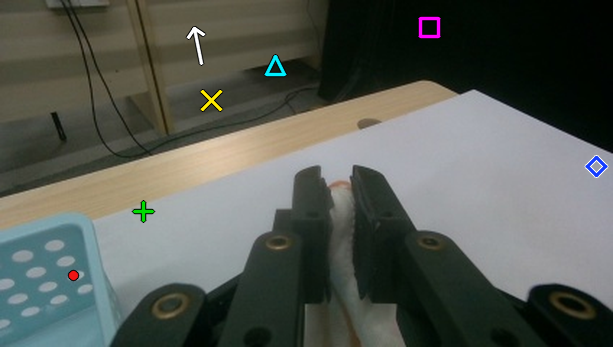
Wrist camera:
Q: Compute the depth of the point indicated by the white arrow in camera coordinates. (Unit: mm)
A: 1298 mm
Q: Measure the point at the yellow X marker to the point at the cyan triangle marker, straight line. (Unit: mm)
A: 638 mm
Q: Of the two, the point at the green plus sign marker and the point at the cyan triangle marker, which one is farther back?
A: The point at the cyan triangle marker
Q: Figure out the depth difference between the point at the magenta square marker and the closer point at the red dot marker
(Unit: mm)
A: 993 mm
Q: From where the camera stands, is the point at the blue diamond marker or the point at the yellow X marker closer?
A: The point at the blue diamond marker
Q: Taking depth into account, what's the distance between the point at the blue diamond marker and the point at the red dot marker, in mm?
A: 609 mm
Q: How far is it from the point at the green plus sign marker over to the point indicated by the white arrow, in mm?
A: 1228 mm
